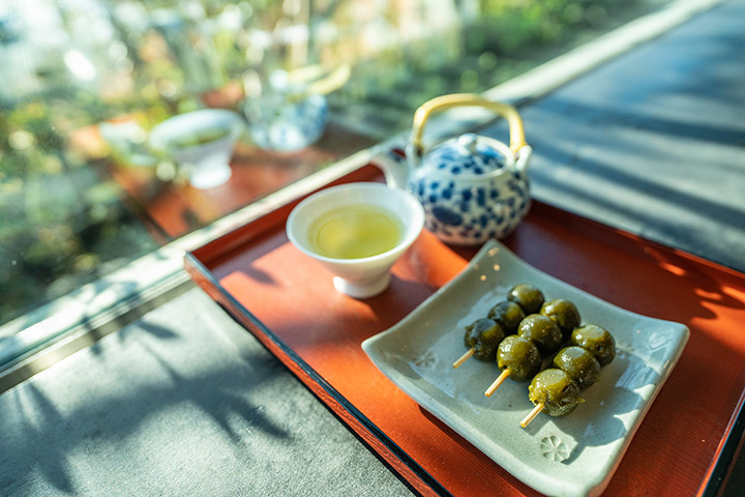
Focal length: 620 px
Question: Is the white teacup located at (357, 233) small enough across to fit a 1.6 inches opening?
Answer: nope

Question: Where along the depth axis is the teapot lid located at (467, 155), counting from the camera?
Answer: 19.3 inches

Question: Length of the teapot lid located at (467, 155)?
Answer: 2.5 inches

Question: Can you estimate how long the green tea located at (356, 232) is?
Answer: 2.8 inches

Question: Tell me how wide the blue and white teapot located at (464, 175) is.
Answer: 4.6 inches

